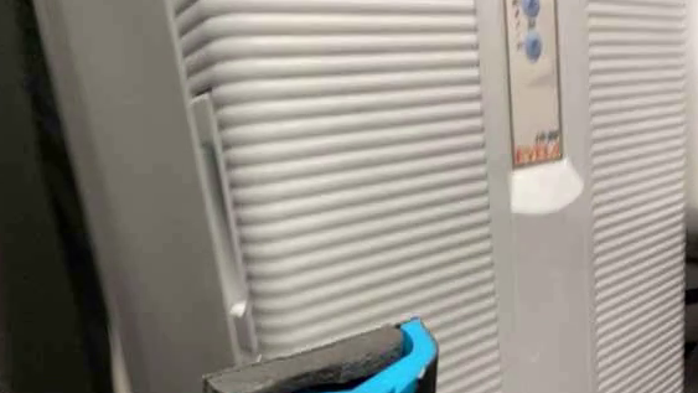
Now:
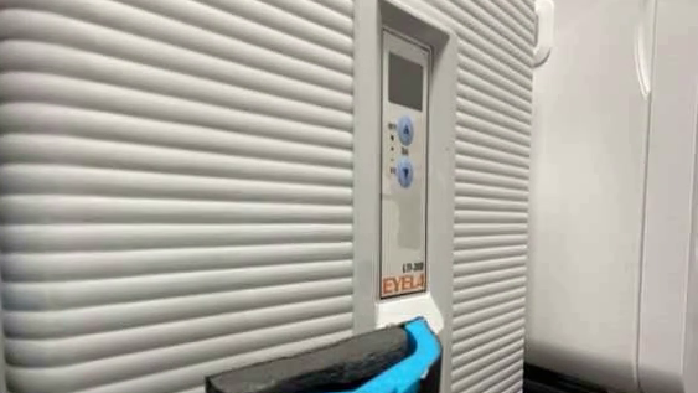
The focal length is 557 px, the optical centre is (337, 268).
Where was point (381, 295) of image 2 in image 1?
[514, 166]
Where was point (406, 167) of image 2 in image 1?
[533, 40]
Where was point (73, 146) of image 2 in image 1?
[260, 65]
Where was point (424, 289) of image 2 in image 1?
[560, 156]
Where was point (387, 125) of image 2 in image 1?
[511, 3]
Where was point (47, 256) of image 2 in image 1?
[254, 146]
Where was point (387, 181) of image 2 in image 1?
[514, 57]
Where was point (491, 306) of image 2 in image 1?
[639, 169]
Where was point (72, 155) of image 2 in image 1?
[260, 71]
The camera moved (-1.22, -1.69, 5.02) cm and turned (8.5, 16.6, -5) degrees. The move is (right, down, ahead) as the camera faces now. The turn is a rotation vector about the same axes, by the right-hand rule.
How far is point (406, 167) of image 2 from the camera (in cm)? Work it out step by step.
Match in image 1: (533, 40)
Lens distortion: small
Without the rotation = (533, 40) rotated by (-8.5, -16.6, 5) degrees = (373, 151)
Shift in x = 373 - 406 = -33 px
Pixels from centre = 373 - 337 = 36 px
Depth = (focal length · move right - pixels from centre · move ahead) / shift = (557 · (-1.22) - 36 · 5.02) / (-33) = (-679.54 - 180.72) / (-33) = -860.26 / (-33) = 26.1 cm
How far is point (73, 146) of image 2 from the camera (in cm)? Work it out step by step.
Match in image 1: (260, 65)
Lens distortion: small
Without the rotation = (260, 65) rotated by (-8.5, -16.6, 5) degrees = (107, 129)
Shift in x = 107 - 73 = 34 px
Pixels from centre = 107 - 337 = -230 px
Depth = (focal length · move right - pixels from centre · move ahead) / shift = (557 · (-1.22) - (-230) · 5.02) / 34 = (-679.54 - (-1154.6)) / 34 = 475.06 / 34 = 14.0 cm
